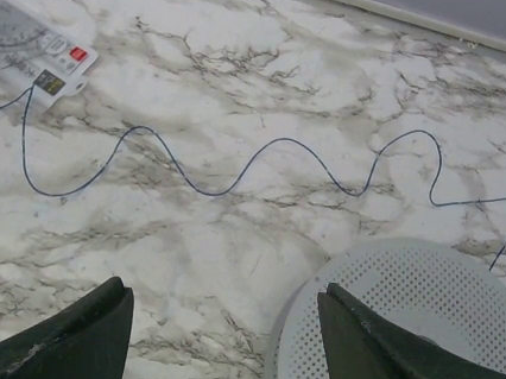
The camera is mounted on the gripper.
Should the TCP slide left or right to align with the white perforated spool?
a. left
b. right
Answer: b.
How far must the jaws travel forward to reach the level of the white perforated spool?
a. 11.3 cm
b. 5.6 cm
Answer: a.
